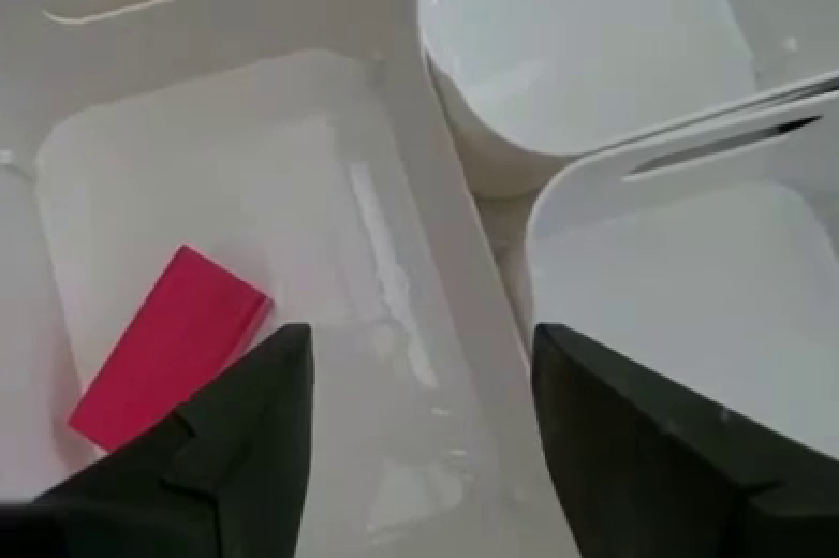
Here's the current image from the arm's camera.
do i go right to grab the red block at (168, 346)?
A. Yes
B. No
B.
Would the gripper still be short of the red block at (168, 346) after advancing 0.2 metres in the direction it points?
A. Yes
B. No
B.
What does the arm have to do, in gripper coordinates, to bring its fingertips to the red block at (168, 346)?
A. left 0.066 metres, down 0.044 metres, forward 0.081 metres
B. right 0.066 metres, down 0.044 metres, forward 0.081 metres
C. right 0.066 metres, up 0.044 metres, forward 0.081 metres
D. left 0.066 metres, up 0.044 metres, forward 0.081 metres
A.
